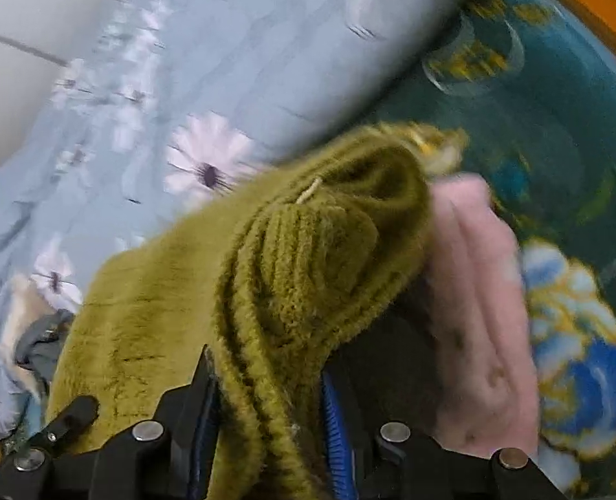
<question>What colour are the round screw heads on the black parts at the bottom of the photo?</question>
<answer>Silver</answer>
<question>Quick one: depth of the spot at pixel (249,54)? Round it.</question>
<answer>43 centimetres</answer>
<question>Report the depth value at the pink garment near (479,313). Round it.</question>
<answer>24 centimetres</answer>
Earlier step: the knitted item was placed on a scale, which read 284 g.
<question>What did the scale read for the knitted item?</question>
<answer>284 g</answer>
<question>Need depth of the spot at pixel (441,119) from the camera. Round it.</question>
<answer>33 centimetres</answer>
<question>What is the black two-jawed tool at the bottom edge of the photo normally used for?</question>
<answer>Gripping and picking things up</answer>
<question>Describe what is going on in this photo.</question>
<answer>A black gripper with blue on the inside of a jaw is at a folded, fuzzy olive-green knitted item. A pink piece of fabric lies beside it, and around them are a light blue cloth with pale flowers and a dark green surface with blue and yellow floral patterns.</answer>
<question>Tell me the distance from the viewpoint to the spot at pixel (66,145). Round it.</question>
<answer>79 centimetres</answer>
